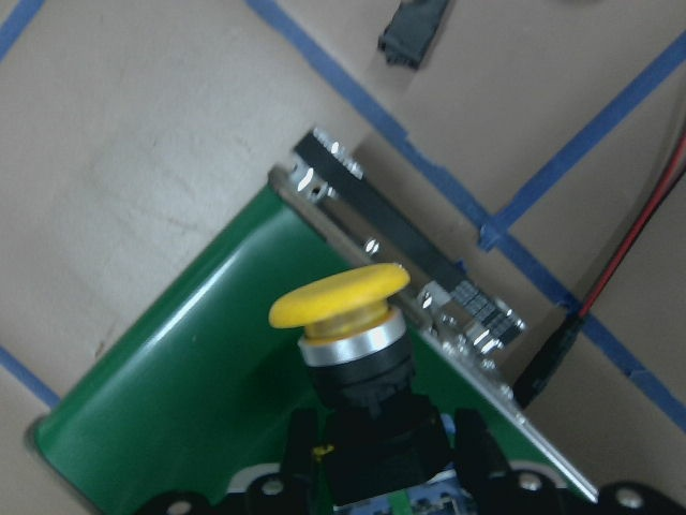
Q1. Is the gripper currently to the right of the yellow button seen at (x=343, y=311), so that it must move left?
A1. Yes

